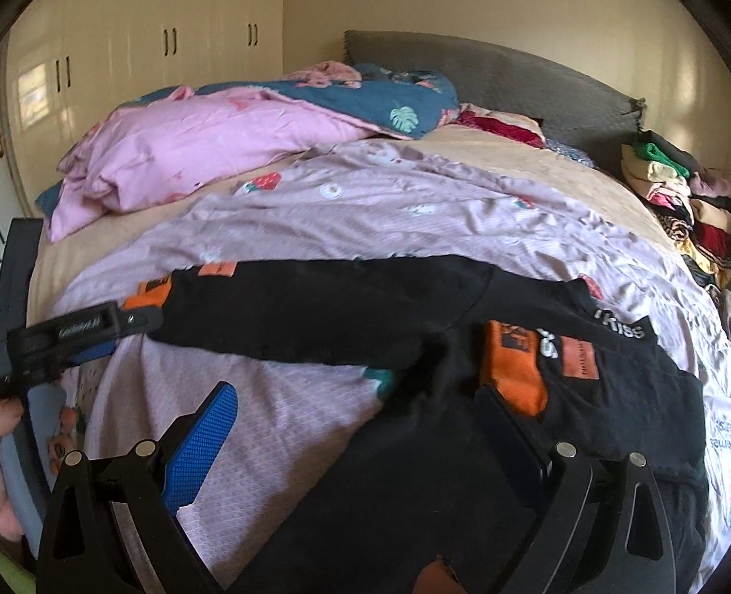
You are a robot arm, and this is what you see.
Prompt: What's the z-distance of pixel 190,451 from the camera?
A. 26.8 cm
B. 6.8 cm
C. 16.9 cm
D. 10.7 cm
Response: B

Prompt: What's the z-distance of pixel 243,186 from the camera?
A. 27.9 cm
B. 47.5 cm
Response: B

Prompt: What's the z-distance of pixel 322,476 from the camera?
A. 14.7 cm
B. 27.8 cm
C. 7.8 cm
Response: A

